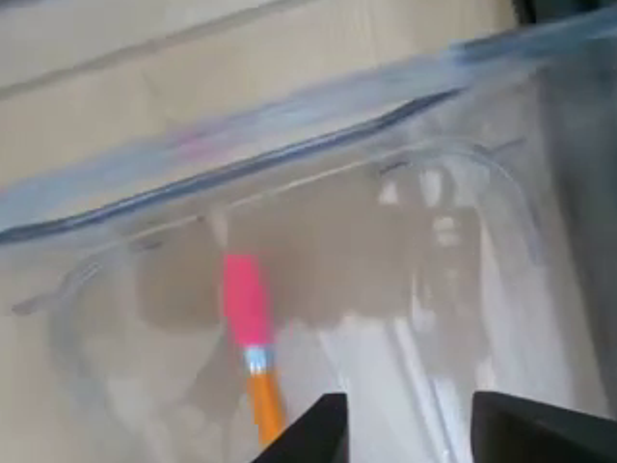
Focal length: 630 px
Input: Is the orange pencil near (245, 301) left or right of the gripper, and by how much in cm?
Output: Left: 3.9 centimeters.
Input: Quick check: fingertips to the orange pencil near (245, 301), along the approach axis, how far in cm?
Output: 7.4 centimeters.
